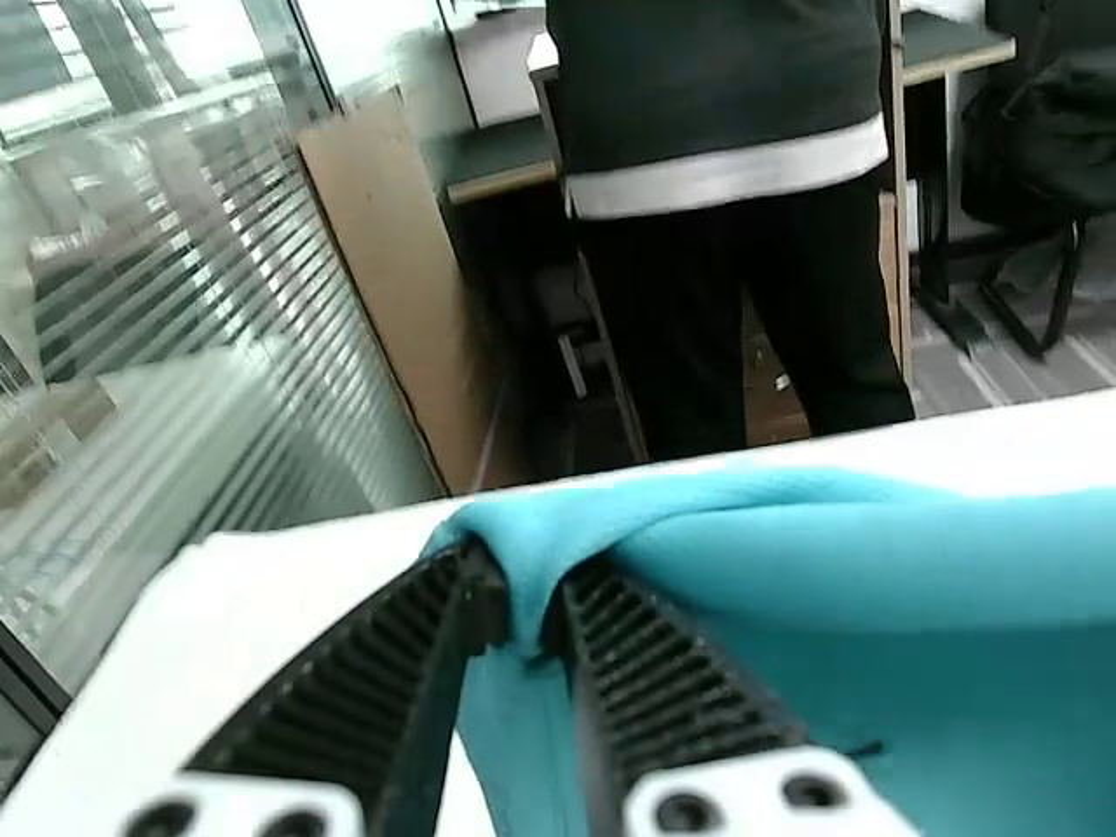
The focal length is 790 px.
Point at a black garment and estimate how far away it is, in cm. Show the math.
Location: (672, 274)
Edges: (615, 343), (885, 298)
Span in the image = sqrt((885 - 615)**2 + (343 - 298)**2) = 274 px
Physical span ~ 31.3 cm
Depth = focal length * physical span / span in the image = 790 * 31.3 / 274 = 90.2 cm
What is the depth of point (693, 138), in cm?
75.0
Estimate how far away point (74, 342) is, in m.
0.604
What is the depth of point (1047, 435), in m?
0.539
